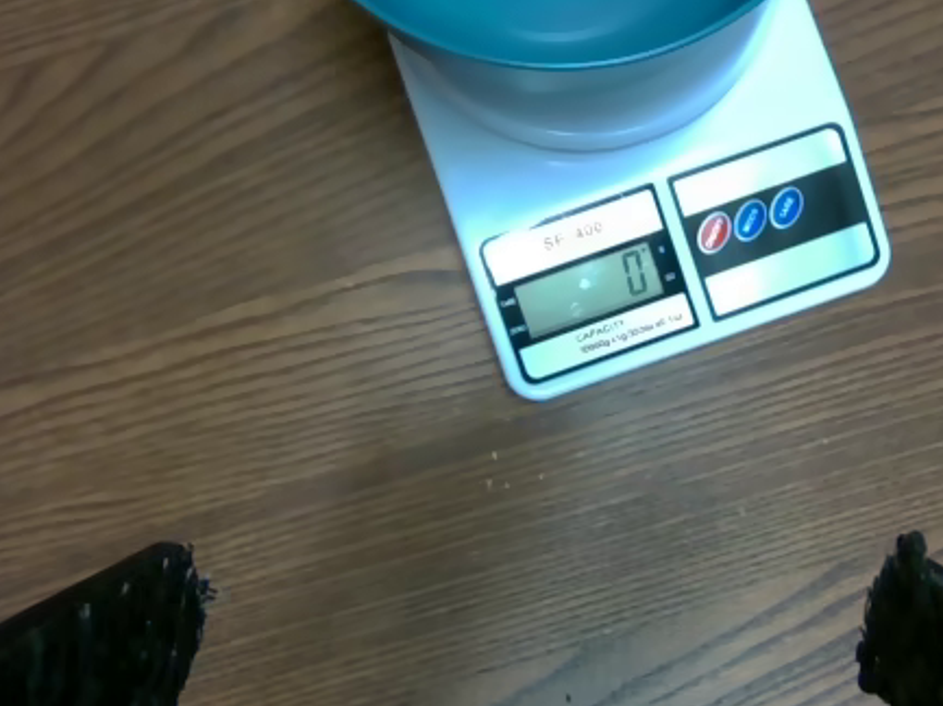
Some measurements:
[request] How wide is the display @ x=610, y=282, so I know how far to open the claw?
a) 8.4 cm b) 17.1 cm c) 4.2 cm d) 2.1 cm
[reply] d
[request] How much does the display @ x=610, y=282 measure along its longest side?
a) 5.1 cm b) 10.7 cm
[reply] a
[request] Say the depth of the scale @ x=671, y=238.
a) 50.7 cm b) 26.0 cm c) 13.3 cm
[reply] b
